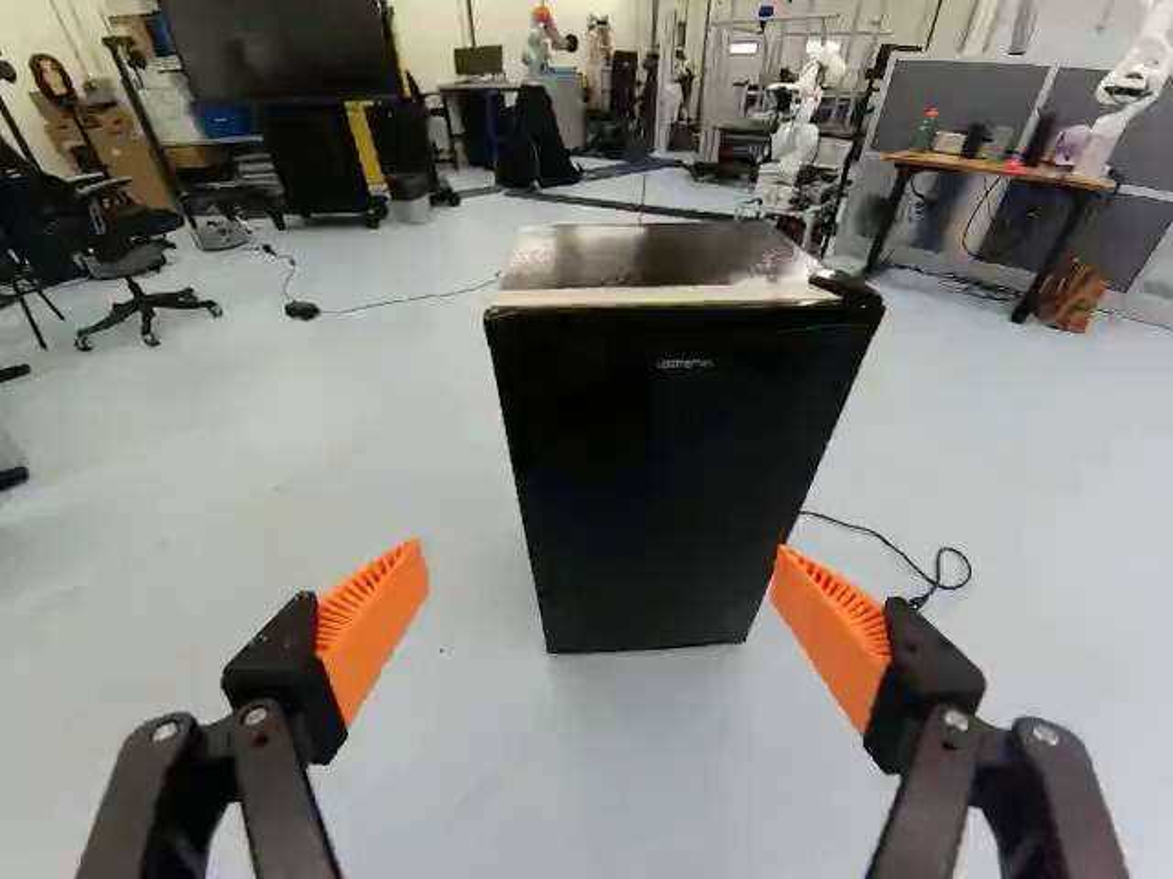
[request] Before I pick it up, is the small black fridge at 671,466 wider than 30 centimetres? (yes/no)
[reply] yes
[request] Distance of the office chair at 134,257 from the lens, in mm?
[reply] approximately 2070 millimetres
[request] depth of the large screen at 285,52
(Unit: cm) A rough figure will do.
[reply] approximately 299 centimetres
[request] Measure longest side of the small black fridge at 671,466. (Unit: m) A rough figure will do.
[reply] approximately 0.88 metres
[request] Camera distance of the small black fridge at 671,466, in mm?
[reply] approximately 654 millimetres
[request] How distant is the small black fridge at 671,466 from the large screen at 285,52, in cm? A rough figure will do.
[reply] approximately 441 centimetres
